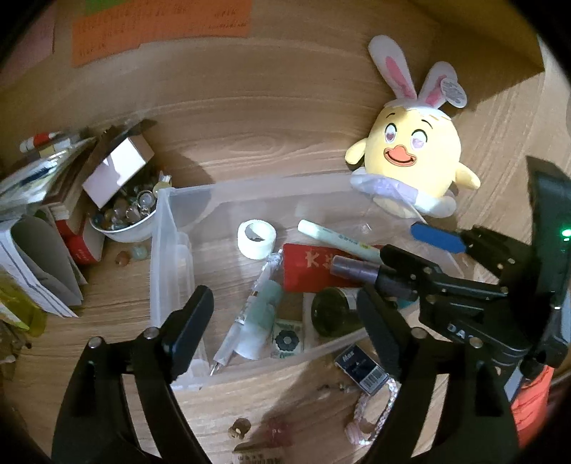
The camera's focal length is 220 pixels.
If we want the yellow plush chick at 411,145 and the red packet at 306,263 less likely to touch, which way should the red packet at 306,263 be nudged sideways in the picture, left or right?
left
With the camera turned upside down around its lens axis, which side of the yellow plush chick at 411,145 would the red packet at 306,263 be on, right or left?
right
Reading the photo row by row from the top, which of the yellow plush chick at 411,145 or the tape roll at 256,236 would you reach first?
the yellow plush chick
